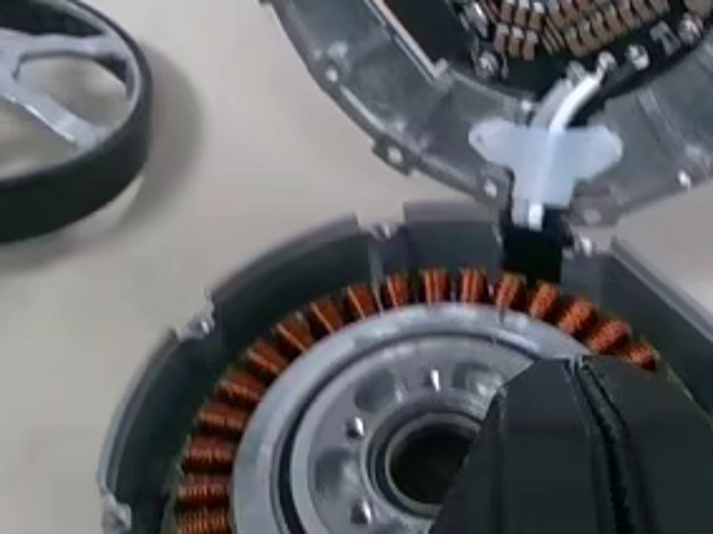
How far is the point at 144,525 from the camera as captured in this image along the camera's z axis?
5.62 inches

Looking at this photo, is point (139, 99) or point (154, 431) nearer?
point (154, 431)

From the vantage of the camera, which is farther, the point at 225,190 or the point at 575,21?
the point at 225,190

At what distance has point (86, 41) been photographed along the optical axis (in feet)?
0.752

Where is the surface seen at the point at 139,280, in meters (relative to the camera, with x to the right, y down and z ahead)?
(-0.042, 0.003, 0.203)

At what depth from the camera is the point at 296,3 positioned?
0.523 feet

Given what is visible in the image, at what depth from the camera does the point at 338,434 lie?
5.81 inches

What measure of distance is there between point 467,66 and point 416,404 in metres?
0.054

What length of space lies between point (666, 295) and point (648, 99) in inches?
1.21

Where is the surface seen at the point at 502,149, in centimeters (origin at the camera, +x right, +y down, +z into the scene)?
(2.4, -1.9, 16.0)

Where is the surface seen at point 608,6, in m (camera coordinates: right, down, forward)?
(0.038, -0.039, 0.147)

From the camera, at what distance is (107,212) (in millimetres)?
217

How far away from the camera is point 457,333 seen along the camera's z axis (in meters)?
0.158

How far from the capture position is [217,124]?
0.230 meters

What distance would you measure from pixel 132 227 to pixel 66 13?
0.061m

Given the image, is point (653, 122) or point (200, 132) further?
point (200, 132)

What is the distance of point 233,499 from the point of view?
5.64 inches

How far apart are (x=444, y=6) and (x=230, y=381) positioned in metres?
0.067

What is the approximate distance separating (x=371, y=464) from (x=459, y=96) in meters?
0.060

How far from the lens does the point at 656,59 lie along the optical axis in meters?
0.148

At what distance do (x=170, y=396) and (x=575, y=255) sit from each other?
2.70 inches
